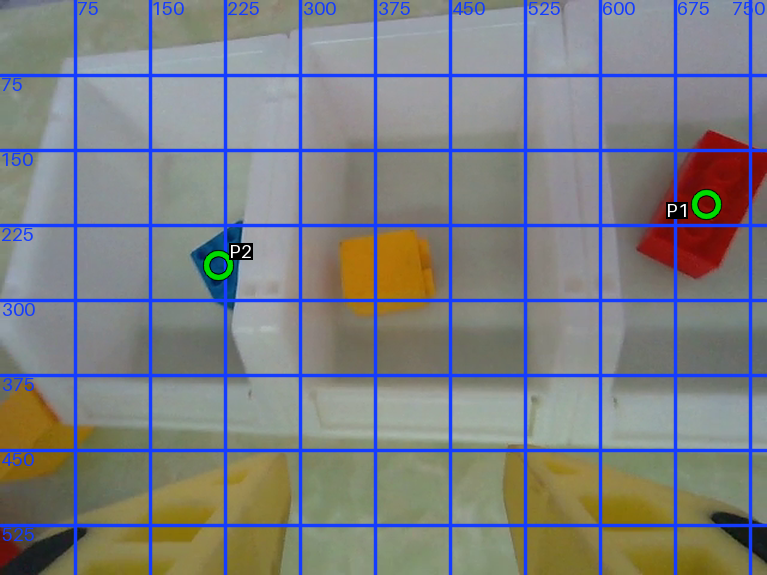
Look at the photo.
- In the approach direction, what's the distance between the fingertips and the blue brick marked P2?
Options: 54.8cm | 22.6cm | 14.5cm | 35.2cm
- 14.5cm
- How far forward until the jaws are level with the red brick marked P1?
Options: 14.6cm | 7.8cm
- 14.6cm
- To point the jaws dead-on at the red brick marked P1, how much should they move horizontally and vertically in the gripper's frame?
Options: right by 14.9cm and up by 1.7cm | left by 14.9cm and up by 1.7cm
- right by 14.9cm and up by 1.7cm
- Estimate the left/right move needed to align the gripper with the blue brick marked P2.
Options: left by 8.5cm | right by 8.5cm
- left by 8.5cm
